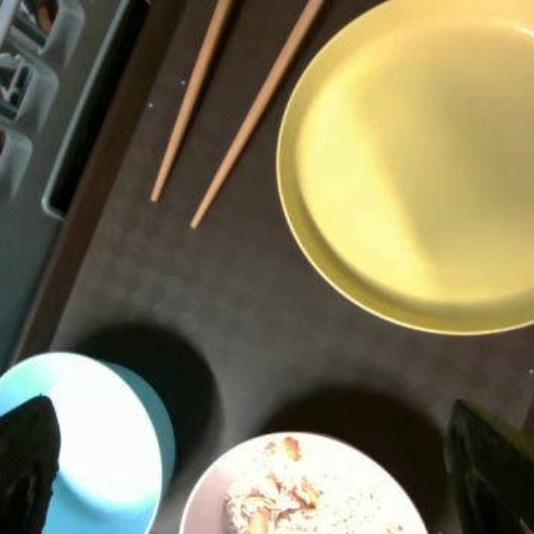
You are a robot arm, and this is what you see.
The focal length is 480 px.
(1) how much do we translate the arm in the plane normal to the approach direction to target the white bowl at pixel (328, 453)
Solution: right 0.043 meters; down 0.126 meters
(2) I need the approach-axis distance from the fingertips to the light-blue bowl at pixel (117, 436).
Solution: 0.150 meters
(3) The plate at pixel (473, 143): lateral and vertical shift needed to align the TCP?
Solution: right 0.123 meters; up 0.023 meters
(4) After going 0.2 meters forward, am I still short of the white bowl at pixel (328, 453)? True or false?
Solution: false
(5) From the fingertips, how far forward (along the gripper axis) is the plate at pixel (473, 143)?
Solution: 0.194 meters
(6) Left of the end effector or right of it, where's the light-blue bowl at pixel (117, 436)?
Solution: left
